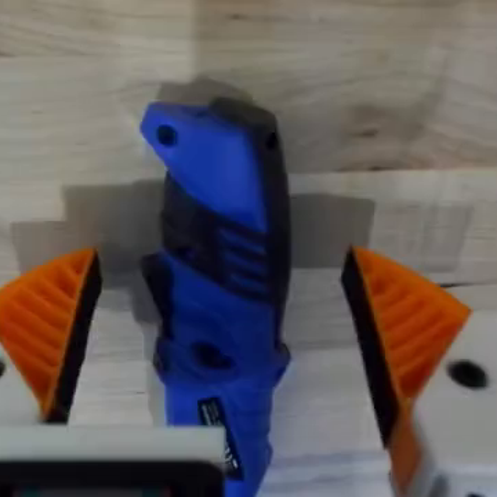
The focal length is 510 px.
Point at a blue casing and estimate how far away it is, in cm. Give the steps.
Location: (216, 275)
Endpoints: (155, 300), (285, 297)
Size in the image = √((285 − 155)² + (300 − 297)²) = 130 px
Real size ≈ 4.8 cm
Distance = focal length × real size ÷ size in the image = 510 × 4.8 ÷ 130 = 18.8 cm
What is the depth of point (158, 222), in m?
0.203
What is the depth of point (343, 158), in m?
0.196
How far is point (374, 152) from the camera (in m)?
0.196
